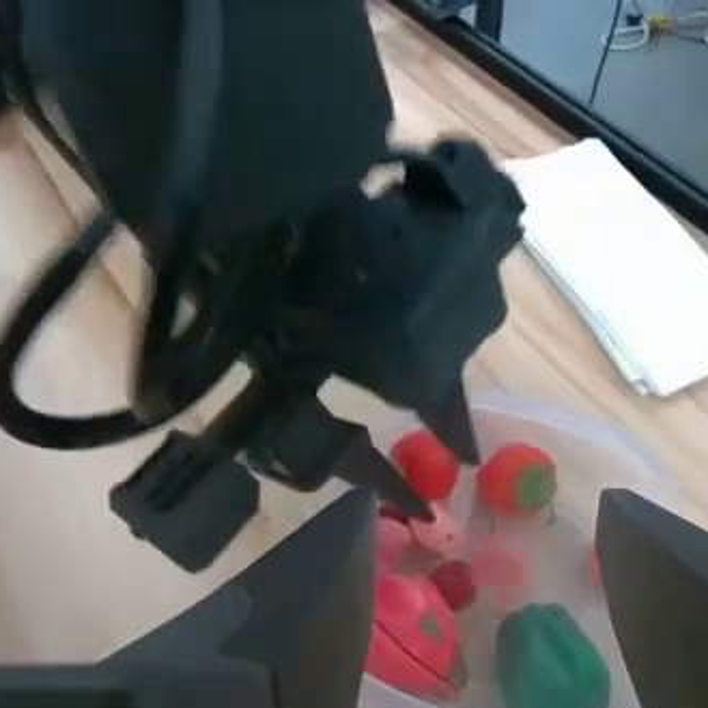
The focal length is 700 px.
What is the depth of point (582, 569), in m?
0.36
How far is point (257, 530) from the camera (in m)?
0.37
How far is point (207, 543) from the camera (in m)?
0.21
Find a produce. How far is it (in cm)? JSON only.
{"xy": [554, 670], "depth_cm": 28.6}
